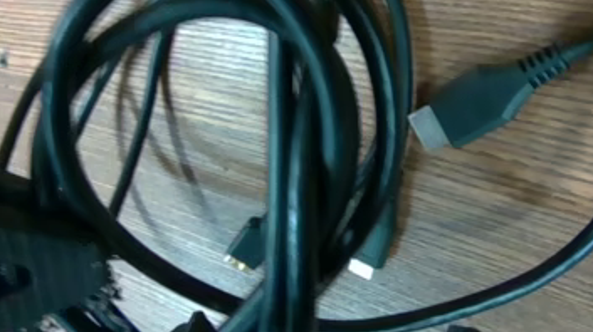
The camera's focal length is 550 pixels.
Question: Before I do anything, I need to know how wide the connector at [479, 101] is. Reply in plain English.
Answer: It measures about 0.019 metres.

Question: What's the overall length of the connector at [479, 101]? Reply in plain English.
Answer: Around 0.051 metres, longest side.

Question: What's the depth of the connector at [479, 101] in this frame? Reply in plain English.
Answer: It's 0.169 metres away.

